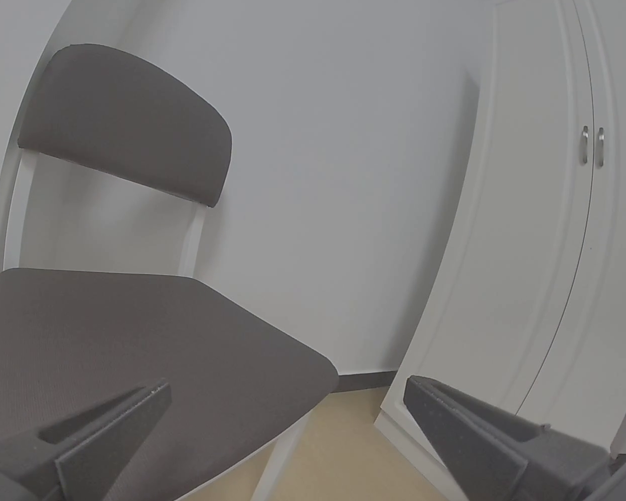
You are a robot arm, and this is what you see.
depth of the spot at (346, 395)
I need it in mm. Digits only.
1029
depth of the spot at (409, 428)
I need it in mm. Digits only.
730
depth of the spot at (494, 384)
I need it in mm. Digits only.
575
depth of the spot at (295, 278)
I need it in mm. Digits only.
800
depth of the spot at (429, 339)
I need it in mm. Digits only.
782
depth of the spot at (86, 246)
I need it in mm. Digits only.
477
